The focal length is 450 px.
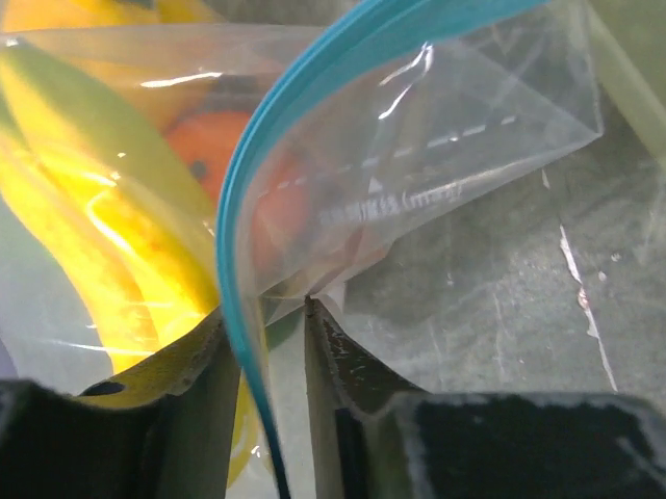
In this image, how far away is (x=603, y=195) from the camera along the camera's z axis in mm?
177

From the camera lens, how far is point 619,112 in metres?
0.166

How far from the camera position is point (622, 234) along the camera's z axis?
0.586ft

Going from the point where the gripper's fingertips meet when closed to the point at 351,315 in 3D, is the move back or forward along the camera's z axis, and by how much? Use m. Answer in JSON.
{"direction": "forward", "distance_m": 0.094}

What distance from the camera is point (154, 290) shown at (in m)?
0.153

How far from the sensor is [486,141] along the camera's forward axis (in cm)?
17.9

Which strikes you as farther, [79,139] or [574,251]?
[574,251]

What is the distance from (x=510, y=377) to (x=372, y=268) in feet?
0.269

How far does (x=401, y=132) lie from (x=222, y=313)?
3.93 inches

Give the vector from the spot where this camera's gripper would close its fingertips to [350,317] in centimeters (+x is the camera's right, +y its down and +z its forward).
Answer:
(2.8, 1.8, 9.4)

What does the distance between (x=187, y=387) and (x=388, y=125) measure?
0.130m

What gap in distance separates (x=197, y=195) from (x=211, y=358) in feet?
0.280

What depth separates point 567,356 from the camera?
203 millimetres

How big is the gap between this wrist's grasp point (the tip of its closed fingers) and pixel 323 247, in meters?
0.036

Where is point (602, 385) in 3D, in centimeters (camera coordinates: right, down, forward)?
(11.5, 5.8, 20.2)

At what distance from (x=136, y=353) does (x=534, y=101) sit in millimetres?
176

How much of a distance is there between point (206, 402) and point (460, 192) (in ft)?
0.459

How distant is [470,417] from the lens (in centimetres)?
3.4

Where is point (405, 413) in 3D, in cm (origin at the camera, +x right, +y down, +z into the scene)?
(0.6, 1.3, 3.6)

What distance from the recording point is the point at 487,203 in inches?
7.65

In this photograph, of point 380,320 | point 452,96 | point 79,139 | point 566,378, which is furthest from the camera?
point 380,320

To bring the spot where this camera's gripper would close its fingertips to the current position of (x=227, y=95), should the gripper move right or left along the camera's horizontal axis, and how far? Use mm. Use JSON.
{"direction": "left", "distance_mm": 24}

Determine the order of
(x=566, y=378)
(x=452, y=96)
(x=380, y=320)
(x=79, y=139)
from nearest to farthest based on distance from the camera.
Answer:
(x=79, y=139), (x=452, y=96), (x=566, y=378), (x=380, y=320)

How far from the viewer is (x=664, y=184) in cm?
16.8

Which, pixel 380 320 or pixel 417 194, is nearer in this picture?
pixel 417 194

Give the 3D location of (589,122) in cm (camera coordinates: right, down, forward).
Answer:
(9.2, -4.6, 17.0)

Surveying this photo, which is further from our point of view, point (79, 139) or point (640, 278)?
point (640, 278)
